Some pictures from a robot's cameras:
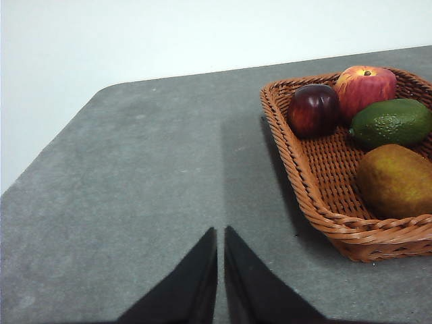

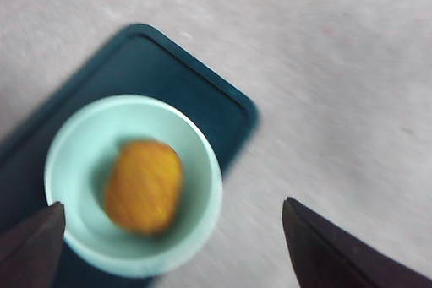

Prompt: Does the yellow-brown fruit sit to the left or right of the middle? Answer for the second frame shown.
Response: left

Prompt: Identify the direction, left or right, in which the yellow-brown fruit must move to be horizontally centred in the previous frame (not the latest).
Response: left

